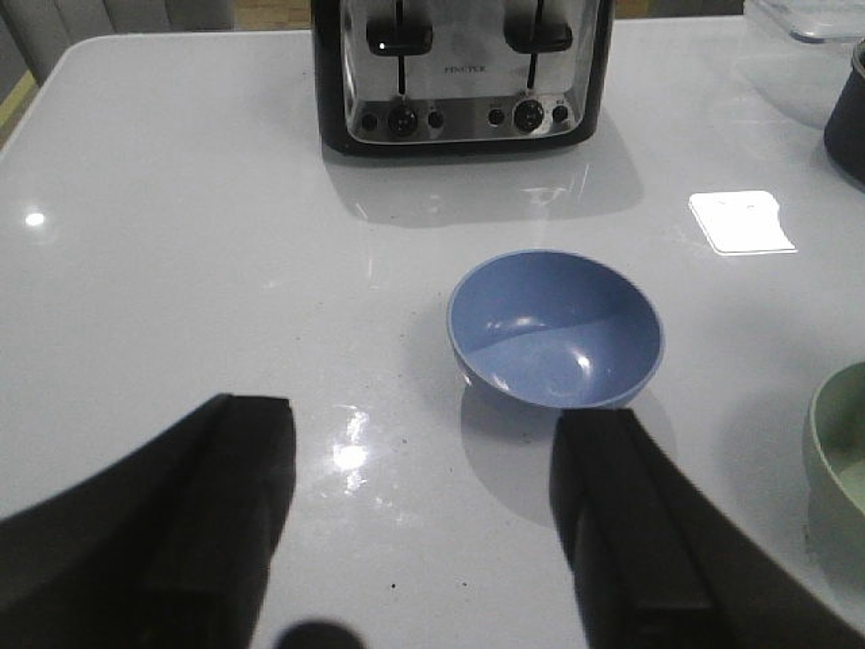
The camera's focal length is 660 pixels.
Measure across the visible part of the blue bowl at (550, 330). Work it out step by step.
Real span ~ 13.3 cm
Edge pixels: (449, 329), (661, 329)
Apparent span = 661 - 449 = 212 px
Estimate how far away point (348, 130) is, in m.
0.600
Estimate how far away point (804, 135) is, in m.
0.673
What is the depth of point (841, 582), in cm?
36.1
